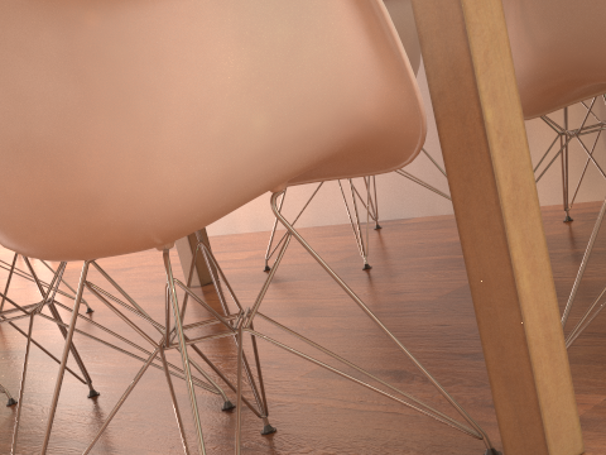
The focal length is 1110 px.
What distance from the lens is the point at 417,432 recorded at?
170 centimetres

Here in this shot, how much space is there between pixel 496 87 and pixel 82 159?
1.65ft

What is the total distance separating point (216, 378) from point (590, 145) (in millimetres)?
1496

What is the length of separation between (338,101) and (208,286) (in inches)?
86.2

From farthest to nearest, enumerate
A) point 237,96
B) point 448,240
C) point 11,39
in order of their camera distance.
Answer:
point 448,240 > point 237,96 > point 11,39

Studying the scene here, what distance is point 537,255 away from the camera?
1.41 meters

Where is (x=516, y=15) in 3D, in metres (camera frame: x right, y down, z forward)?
(0.30, -0.29, 1.61)

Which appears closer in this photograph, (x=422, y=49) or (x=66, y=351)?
(x=422, y=49)

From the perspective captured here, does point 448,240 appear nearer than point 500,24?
No

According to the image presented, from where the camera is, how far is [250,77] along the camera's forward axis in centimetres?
126

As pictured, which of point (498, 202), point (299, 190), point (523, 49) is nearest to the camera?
point (498, 202)

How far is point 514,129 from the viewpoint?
54.7 inches

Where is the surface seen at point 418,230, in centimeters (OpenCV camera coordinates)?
(37, 1, 357)

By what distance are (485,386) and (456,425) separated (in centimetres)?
35

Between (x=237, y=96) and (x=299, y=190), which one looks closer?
(x=237, y=96)

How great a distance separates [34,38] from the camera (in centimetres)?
117

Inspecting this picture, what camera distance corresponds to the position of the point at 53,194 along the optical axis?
1.25 metres

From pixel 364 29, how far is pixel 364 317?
129cm

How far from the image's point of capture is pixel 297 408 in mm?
1974

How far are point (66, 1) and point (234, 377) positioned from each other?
4.17ft

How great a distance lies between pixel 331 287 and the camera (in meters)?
3.00

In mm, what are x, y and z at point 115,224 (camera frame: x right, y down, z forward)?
(-209, -3, 1260)

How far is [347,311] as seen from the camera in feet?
8.73
